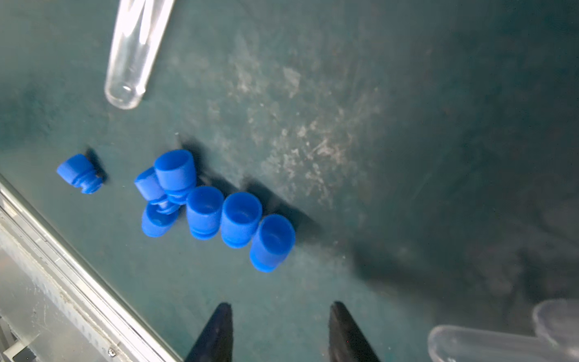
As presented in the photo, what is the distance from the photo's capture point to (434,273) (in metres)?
0.10

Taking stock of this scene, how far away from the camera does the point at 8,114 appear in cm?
18.8

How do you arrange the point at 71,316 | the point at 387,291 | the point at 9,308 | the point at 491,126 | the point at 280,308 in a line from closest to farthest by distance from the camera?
the point at 491,126 → the point at 387,291 → the point at 280,308 → the point at 71,316 → the point at 9,308

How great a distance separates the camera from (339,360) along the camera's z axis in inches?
3.19

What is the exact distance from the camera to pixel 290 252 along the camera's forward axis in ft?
0.40

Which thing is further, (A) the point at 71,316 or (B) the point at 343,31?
(A) the point at 71,316

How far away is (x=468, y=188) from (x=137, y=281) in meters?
0.21

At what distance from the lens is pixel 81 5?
113 mm

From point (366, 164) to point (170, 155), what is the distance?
81mm

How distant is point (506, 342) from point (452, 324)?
15 millimetres

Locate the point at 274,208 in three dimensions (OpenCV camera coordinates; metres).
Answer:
(-0.006, 0.010, 0.114)

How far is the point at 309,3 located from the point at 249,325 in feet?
0.49

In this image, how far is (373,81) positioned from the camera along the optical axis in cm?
7.8

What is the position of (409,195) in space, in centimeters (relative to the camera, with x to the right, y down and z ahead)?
(3.7, 0.4, 8.8)

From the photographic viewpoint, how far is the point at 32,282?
325 millimetres

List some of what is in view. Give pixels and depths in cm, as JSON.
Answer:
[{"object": "stoppers", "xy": [205, 213], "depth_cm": 11.2}]

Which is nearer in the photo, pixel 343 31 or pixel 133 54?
pixel 343 31

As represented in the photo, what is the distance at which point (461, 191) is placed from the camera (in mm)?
81
